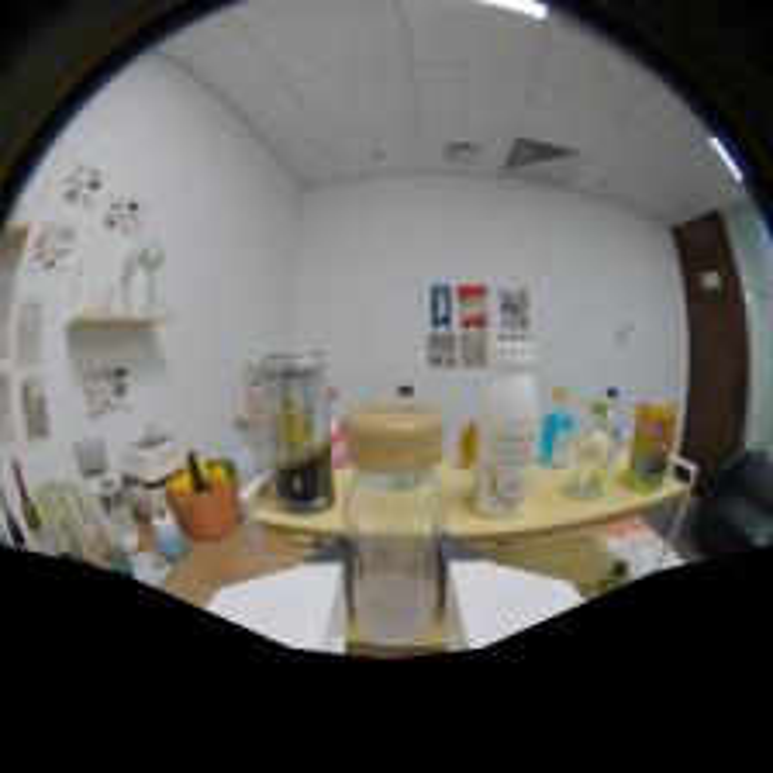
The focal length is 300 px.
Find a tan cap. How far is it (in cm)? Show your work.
Pixel: (381, 436)
Endpoints: (346, 436), (439, 436)
Size in the image = 439 - 346 = 93 px
True size ≈ 2.9 cm
Distance = focal length * true size / size in the image = 300 * 2.9 / 93 = 9.4 cm
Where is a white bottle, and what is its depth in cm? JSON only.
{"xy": [509, 415], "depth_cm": 21.5}
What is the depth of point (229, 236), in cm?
118.8
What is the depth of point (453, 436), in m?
2.053
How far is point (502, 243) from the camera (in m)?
1.842
